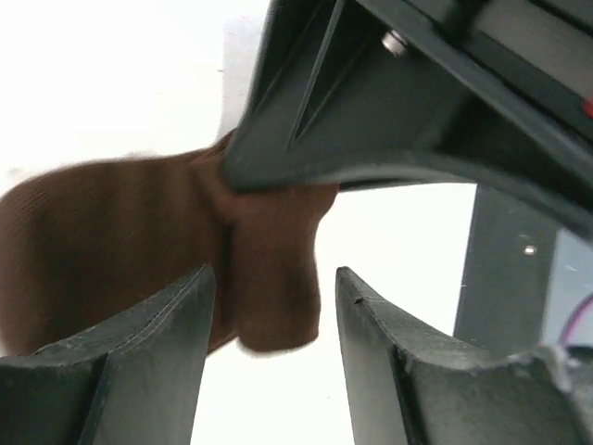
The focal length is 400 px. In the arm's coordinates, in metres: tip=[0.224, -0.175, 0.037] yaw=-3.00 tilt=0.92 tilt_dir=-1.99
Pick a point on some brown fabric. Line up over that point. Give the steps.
Brown fabric: at (102, 229)
Where the gripper would land: (264, 269)
Error right in the picture ≈ -0.052 m
Error up in the picture ≈ 0.017 m
Picture right, in the arm's axes = (cos(yaw), sin(yaw)) = (cos(-3.00), sin(-3.00)) = (-0.990, -0.141)
Picture up, in the arm's axes = (-sin(yaw), cos(yaw)) = (0.141, -0.990)
Move = error right · picture right + error up · picture up = -0.052 · (-0.990, -0.141) + 0.017 · (0.141, -0.990) = (0.054, -0.009) m
Goal = tip + move = (0.224, -0.175) + (0.054, -0.009) = (0.278, -0.184) m
Length of the move = √(0.054² + (-0.009)²) = 0.055 m
Lined up already (within 0.02 m)? 0.055 ≥ 0.02, so no
